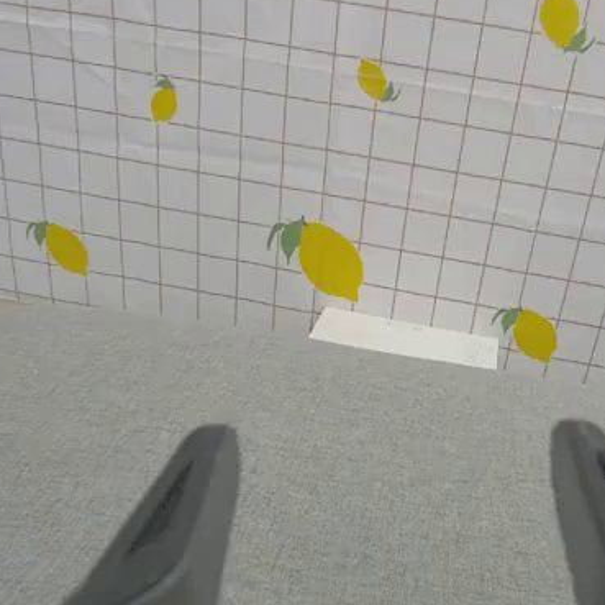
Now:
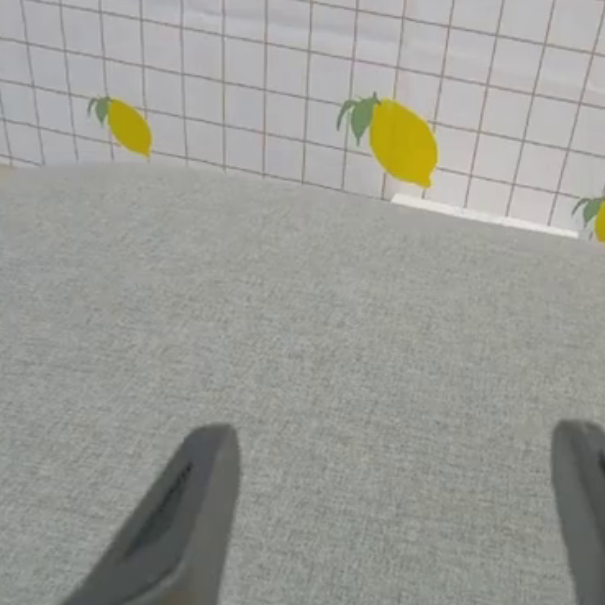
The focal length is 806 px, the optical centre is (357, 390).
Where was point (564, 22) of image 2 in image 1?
[474, 153]
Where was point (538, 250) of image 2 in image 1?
[441, 383]
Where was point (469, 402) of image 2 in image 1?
[371, 540]
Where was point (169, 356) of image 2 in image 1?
[95, 506]
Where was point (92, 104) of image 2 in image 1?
[30, 228]
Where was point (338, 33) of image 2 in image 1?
[266, 163]
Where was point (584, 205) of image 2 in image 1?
[502, 315]
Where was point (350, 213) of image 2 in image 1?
[268, 354]
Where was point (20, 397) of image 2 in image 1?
out of view
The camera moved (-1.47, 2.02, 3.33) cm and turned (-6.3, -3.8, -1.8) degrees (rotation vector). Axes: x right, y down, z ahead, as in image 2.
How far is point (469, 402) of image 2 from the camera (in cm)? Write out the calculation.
Match in image 1: (371, 540)
Lens distortion: small
Without the rotation = (371, 540) rotated by (6.3, 3.8, 1.8) degrees = (421, 451)
Disparity in y = 451 − 402 = 49 px
Pixels from centre = 451 − 390 = 61 px
Depth = (focal length × move down − pixels from centre × move ahead) ÷ disparity = (806 × 2.02 − 61 × 3.33) ÷ 49 = (1628.12 − 203.13) ÷ 49 = 1424.99 ÷ 49 = 29.1 cm
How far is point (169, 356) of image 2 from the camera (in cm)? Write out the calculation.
Match in image 1: (95, 506)
Lens distortion: small
Without the rotation = (95, 506) rotated by (6.3, 3.8, 1.8) degrees = (153, 408)
Disparity in y = 408 − 356 = 52 px
Pixels from centre = 408 − 390 = 18 px
Depth = (focal length × move down − pixels from centre × move ahead) ÷ disparity = (806 × 2.02 − 18 × 3.33) ÷ 52 = (1628.12 − 59.94) ÷ 52 = 1568.18 ÷ 52 = 30.2 cm
